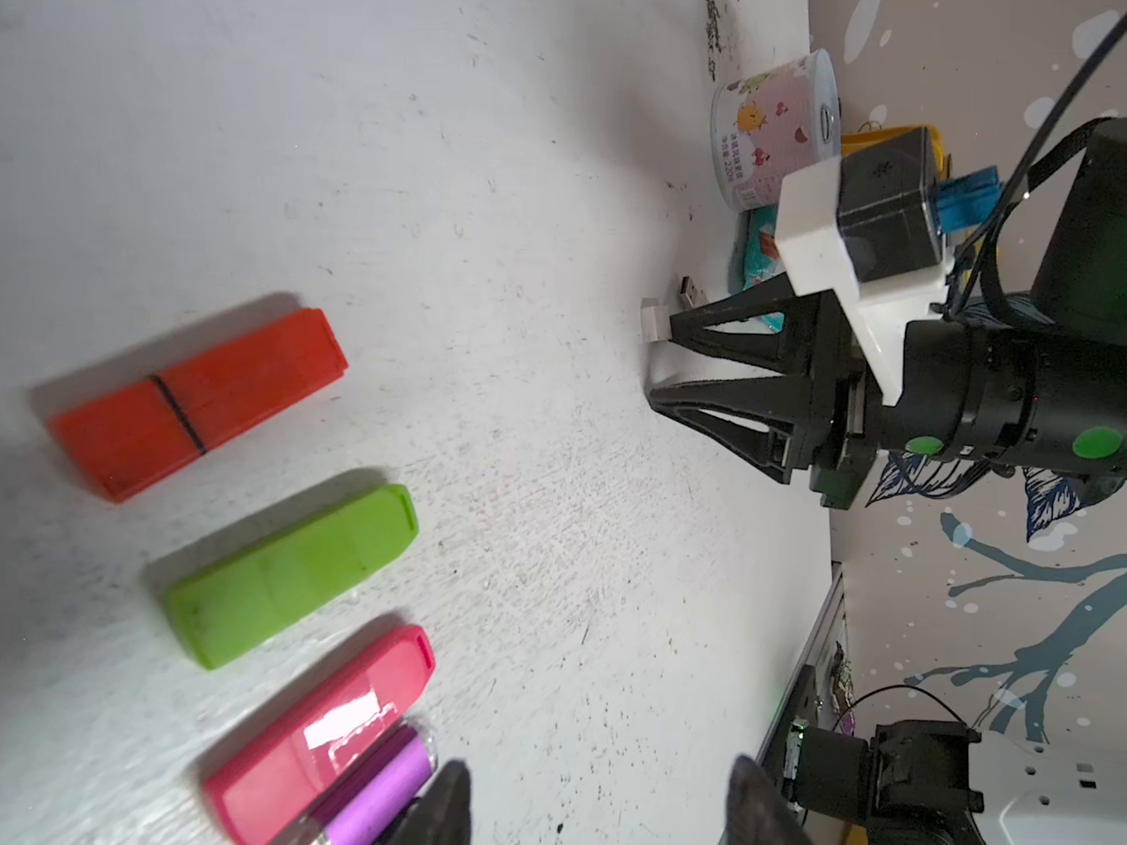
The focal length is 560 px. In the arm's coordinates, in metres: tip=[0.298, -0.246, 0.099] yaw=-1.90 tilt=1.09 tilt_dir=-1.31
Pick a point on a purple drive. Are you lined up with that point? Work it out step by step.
Purple drive: pixel (363, 805)
Spot straight below the gripper: (332, 698)
Gap right in the image ≈ 0.011 m
Gap up in the image ≈ -0.028 m
Image right, in the arm's axes = (cos(yaw), sin(yaw)) = (cos(-1.90), sin(-1.90)) = (-0.323, -0.946)
Image up, in the arm's axes = (-sin(yaw), cos(yaw)) = (0.946, -0.323)
Move = gap right × image right + gap up × image up = 0.011 × (-0.323, -0.946) + (-0.028) × (0.946, -0.323) = (-0.030, -0.001) m
Target = tip + move = (0.298, -0.246) + (-0.030, -0.001) = (0.268, -0.247) m
Length of the move = √((-0.030)² + (-0.001)²) = 0.030 m
Lined up (within 0.02 m)? 0.030 ≥ 0.02, so no
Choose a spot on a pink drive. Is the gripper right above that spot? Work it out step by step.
Pink drive: pixel (320, 737)
Spot straight below the gripper: (332, 698)
Gap right in the image ≈ -0.002 m
Gap up in the image ≈ -0.008 m
Image right, in the arm's axes = (cos(yaw), sin(yaw)) = (cos(-1.90), sin(-1.90)) = (-0.323, -0.946)
Image up, in the arm's axes = (-sin(yaw), cos(yaw)) = (0.946, -0.323)
Move = gap right × image right + gap up × image up = -0.002 × (-0.323, -0.946) + (-0.008) × (0.946, -0.323) = (-0.007, 0.004) m
Target = tip + move = (0.298, -0.246) + (-0.007, 0.004) = (0.291, -0.242) m
Length of the move = √((-0.007)² + 0.004²) = 0.008 m
Lined up (within 0.02 m)? 0.008 < 0.02, so yes
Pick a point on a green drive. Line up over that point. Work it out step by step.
Green drive: pixel (292, 574)
Spot straight below the gripper: (332, 698)
Gap right in the image ≈ -0.011 m
Gap up in the image ≈ 0.029 m
Image right, in the arm's axes = (cos(yaw), sin(yaw)) = (cos(-1.90), sin(-1.90)) = (-0.323, -0.946)
Image up, in the arm's axes = (-sin(yaw), cos(yaw)) = (0.946, -0.323)
Move = gap right × image right + gap up × image up = -0.011 × (-0.323, -0.946) + 0.029 × (0.946, -0.323) = (0.031, 0.001) m
Target = tip + move = (0.298, -0.246) + (0.031, 0.001) = (0.329, -0.245) m
Length of the move = √(0.031² + 0.001²) = 0.031 m
Lined up to begin with (within 0.02 m)? 0.031 ≥ 0.02, so no
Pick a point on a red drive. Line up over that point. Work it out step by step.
Red drive: pixel (197, 405)
Spot straight below the gripper: (332, 698)
Gap right in the image ≈ -0.031 m
Gap up in the image ≈ 0.062 m
Image right, in the arm's axes = (cos(yaw), sin(yaw)) = (cos(-1.90), sin(-1.90)) = (-0.323, -0.946)
Image up, in the arm's axes = (-sin(yaw), cos(yaw)) = (0.946, -0.323)
Move = gap right × image right + gap up × image up = -0.031 × (-0.323, -0.946) + 0.062 × (0.946, -0.323) = (0.069, 0.009) m
Target = tip + move = (0.298, -0.246) + (0.069, 0.009) = (0.367, -0.237) m
Length of the move = √(0.069² + 0.009²) = 0.070 m
Lined up to begin with (within 0.02 m)? 0.070 ≥ 0.02, so no
